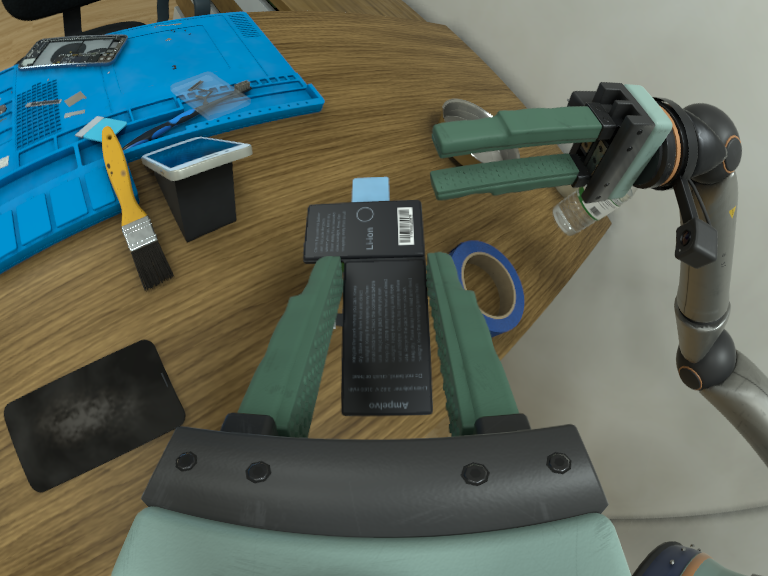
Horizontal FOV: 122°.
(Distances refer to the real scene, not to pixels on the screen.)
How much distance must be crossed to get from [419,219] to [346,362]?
0.079 m

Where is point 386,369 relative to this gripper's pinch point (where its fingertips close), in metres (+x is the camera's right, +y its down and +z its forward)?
(0.001, 0.043, -0.015)

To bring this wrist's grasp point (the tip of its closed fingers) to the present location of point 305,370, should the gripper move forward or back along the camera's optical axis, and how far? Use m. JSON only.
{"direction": "back", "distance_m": 0.071}

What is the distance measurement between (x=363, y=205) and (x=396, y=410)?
103mm

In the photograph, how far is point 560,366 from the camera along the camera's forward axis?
1.010m

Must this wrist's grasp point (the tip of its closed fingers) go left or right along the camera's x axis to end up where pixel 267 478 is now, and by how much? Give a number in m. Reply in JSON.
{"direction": "left", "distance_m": 0.020}

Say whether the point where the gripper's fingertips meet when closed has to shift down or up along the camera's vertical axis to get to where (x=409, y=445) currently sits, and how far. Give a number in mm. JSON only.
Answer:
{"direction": "down", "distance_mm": 36}

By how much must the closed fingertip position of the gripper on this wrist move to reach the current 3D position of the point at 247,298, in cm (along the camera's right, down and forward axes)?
(-11.7, 1.7, 12.6)

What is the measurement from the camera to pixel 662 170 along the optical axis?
177mm

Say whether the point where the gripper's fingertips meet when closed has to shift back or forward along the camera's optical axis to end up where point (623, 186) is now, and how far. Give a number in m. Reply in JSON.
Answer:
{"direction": "forward", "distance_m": 0.040}

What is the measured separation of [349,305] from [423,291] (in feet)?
0.114

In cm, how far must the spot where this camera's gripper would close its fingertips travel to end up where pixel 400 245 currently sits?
1.6

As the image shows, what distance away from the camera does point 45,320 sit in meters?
0.201

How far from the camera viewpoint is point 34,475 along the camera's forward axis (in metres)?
0.152

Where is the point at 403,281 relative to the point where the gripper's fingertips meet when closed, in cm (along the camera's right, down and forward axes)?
(0.9, 0.5, 0.0)

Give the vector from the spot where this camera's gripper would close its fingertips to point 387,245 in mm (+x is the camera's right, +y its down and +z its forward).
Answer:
(2, -13, 7)

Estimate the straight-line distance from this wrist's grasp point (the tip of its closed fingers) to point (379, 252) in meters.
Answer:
0.011

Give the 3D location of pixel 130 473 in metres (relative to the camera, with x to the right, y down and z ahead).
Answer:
(-0.188, 0.138, 0.196)

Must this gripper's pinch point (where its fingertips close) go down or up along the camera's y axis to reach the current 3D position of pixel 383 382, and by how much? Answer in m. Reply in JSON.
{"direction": "down", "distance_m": 0.049}

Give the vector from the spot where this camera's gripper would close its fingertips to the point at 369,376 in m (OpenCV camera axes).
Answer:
(-0.006, 0.046, -0.015)
